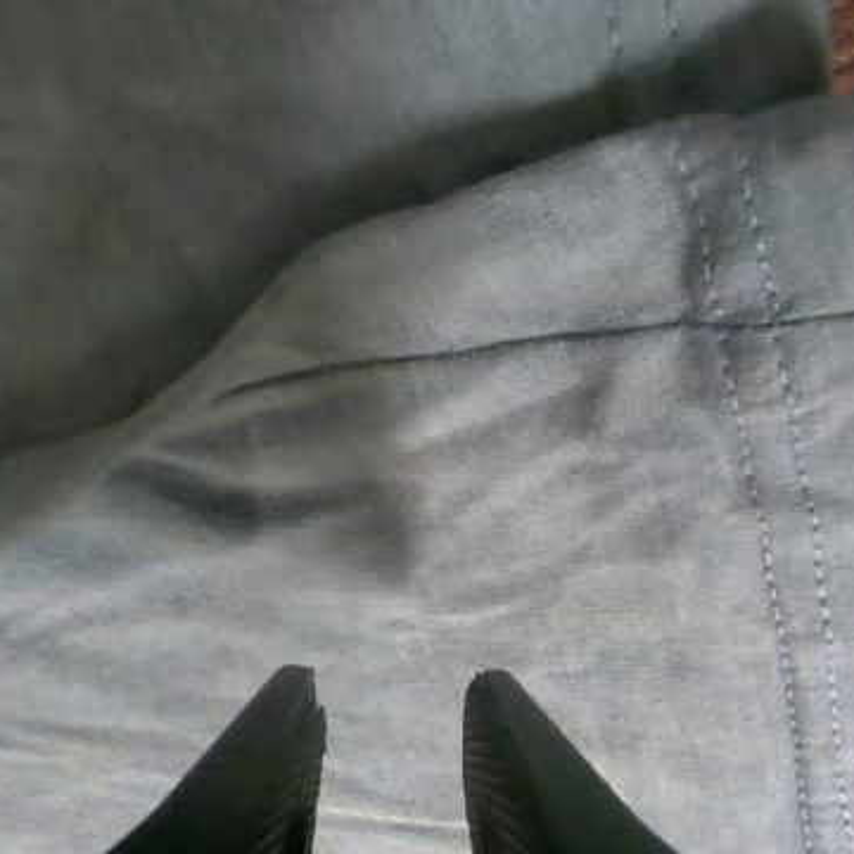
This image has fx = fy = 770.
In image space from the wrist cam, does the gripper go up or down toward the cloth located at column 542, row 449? up
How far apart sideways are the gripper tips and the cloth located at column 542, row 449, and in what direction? 2 cm right
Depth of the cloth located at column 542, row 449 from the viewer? 10 cm
